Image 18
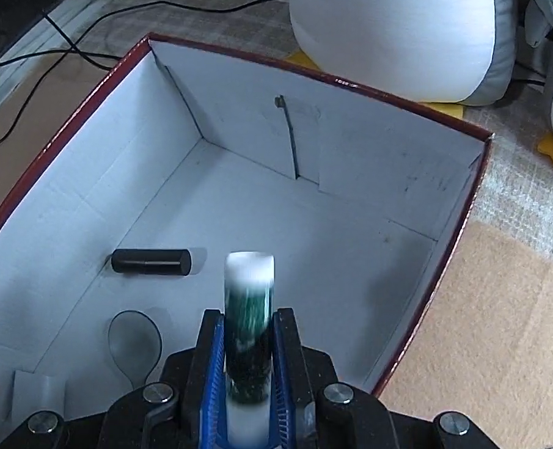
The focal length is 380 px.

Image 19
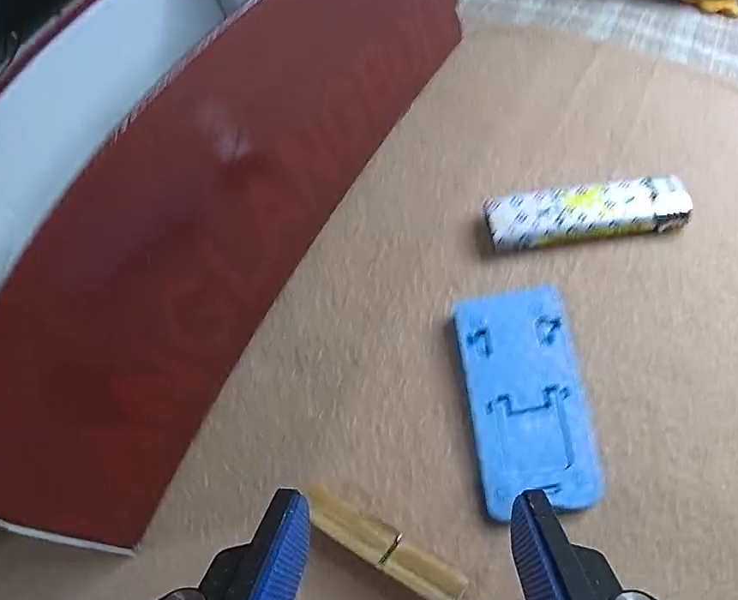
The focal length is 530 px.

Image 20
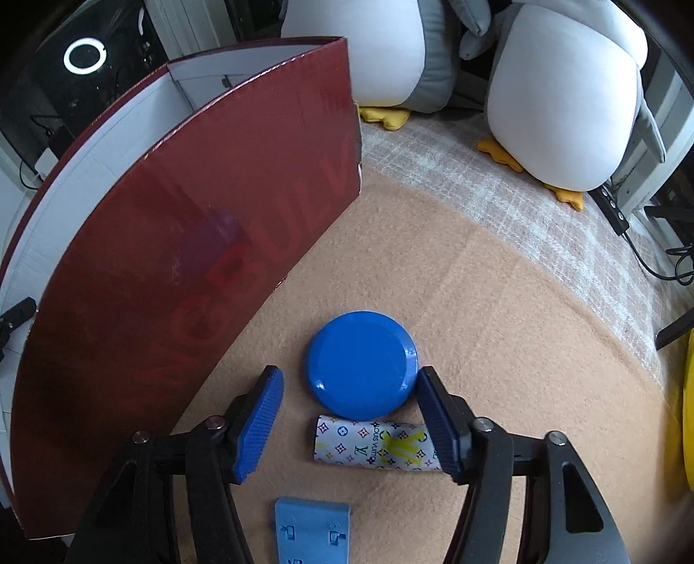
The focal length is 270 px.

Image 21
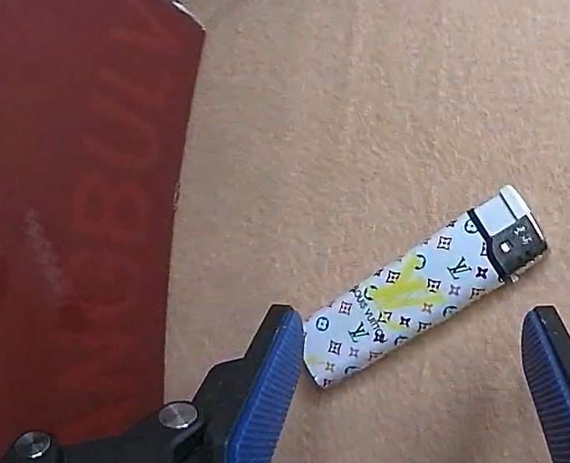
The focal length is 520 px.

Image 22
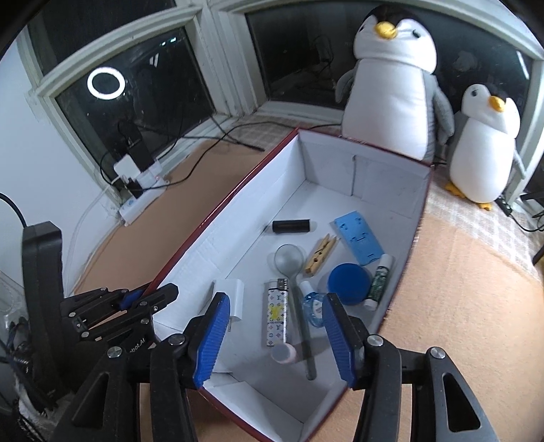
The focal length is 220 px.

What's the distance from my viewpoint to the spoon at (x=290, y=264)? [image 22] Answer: around 26.9 cm
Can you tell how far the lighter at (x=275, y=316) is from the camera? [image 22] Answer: around 23.1 cm
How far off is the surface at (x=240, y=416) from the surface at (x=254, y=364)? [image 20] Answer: around 5.3 cm
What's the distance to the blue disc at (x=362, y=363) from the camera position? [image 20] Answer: around 11.4 cm
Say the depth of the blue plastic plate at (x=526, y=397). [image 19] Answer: around 16.2 cm
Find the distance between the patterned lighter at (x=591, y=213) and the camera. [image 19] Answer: around 18.6 cm
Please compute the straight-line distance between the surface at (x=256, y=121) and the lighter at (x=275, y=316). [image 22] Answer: around 49.6 cm
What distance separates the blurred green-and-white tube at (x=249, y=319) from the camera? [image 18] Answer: around 11.3 cm
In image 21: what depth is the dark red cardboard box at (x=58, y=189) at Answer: around 15.8 cm
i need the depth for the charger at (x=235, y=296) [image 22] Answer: around 24.1 cm
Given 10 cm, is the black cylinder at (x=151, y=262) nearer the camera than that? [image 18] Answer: no
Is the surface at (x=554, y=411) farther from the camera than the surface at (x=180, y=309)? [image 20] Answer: yes
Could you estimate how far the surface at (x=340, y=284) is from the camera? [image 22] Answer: around 23.3 cm
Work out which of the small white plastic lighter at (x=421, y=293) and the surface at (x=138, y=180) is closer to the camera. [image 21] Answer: the small white plastic lighter at (x=421, y=293)
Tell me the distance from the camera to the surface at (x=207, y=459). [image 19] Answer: around 18.7 cm
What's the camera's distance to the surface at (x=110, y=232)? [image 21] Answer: around 17.8 cm
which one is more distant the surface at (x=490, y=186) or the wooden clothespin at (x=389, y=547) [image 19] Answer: the surface at (x=490, y=186)
